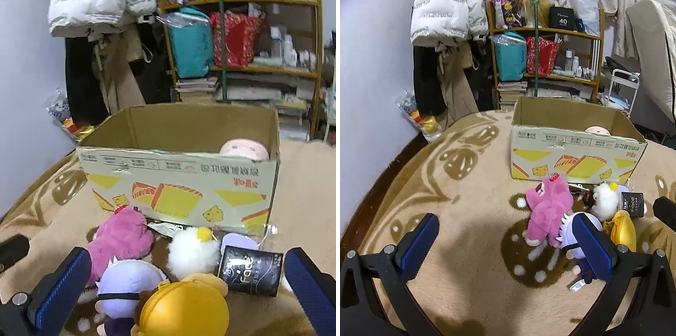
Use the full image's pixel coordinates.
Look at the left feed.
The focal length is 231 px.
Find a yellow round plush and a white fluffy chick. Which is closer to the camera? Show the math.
Yellow round plush: pixel (184, 323), depth ≈ 16.3 cm
White fluffy chick: pixel (192, 253), depth ≈ 22.3 cm
Compare the depths: 16.3 < 22.3
Closer: yellow round plush
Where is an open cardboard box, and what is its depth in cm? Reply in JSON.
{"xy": [184, 178], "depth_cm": 24.4}
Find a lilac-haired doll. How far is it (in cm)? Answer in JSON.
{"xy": [129, 284], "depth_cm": 19.8}
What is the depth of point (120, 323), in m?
0.182
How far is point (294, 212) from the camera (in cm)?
29.4
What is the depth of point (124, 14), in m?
0.742
